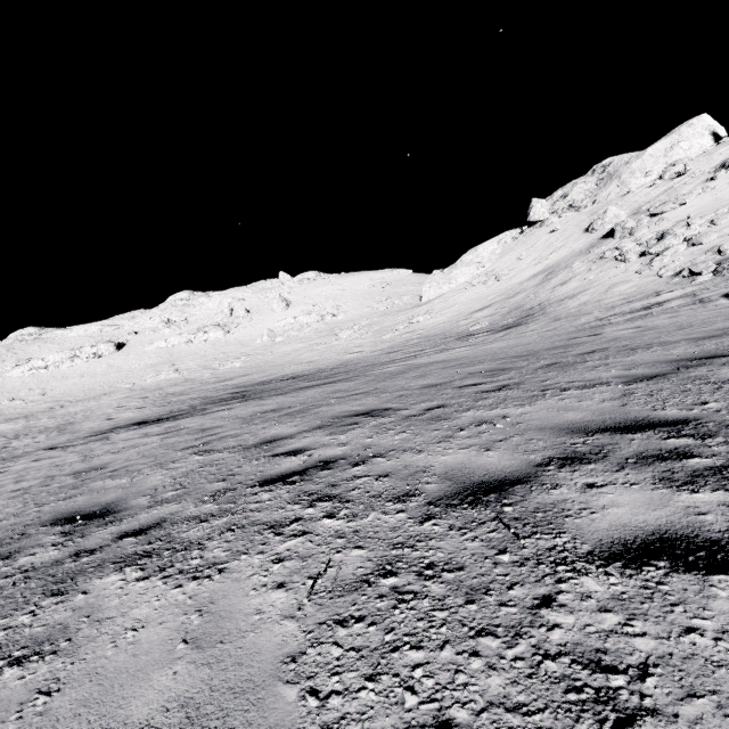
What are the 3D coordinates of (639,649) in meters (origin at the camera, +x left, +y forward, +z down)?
(-0.99, 1.31, 1.03)

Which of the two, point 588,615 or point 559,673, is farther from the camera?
point 588,615

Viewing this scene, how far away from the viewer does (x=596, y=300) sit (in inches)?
847

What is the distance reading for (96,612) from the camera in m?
2.18

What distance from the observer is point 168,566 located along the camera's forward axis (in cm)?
254

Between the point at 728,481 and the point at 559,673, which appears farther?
the point at 728,481

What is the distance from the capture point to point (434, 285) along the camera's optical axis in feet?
155

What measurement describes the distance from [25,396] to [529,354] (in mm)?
53566

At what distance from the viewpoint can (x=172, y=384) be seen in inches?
1457

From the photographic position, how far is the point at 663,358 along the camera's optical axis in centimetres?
656

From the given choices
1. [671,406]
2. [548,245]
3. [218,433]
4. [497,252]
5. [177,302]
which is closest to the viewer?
[671,406]

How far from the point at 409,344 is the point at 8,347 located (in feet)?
207

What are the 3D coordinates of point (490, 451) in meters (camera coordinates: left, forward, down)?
(-1.20, 3.47, 0.83)

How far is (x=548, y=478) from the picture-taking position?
8.89ft

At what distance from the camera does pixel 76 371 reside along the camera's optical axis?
4703 cm

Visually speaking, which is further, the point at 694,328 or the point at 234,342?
the point at 234,342

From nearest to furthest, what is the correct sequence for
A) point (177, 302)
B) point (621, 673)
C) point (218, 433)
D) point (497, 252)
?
1. point (621, 673)
2. point (218, 433)
3. point (497, 252)
4. point (177, 302)

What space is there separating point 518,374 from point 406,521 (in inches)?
242

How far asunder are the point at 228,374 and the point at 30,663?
37307 millimetres

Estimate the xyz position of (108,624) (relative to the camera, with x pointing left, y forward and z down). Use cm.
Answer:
(143, 204, 146)

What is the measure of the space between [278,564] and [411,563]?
0.86 m

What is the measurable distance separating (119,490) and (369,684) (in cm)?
501

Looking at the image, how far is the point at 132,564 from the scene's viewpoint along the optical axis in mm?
2688
